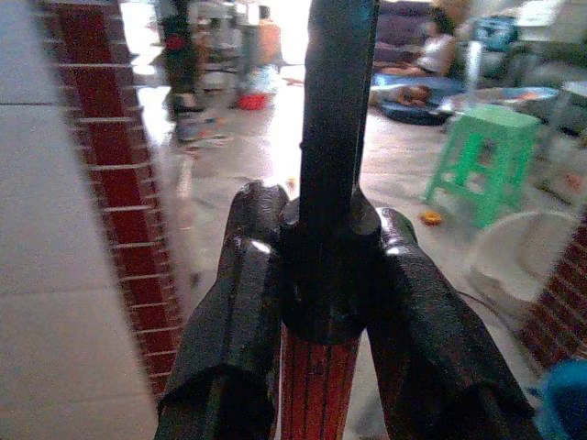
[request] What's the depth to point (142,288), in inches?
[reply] Estimated at 19 in.
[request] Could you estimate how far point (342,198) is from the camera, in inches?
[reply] 3 in from the camera.
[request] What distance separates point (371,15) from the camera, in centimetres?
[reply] That's 6 cm.
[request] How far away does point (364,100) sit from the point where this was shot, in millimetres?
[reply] I'd say 64 mm.
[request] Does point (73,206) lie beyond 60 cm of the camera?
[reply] No.
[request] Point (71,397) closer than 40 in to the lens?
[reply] Yes.
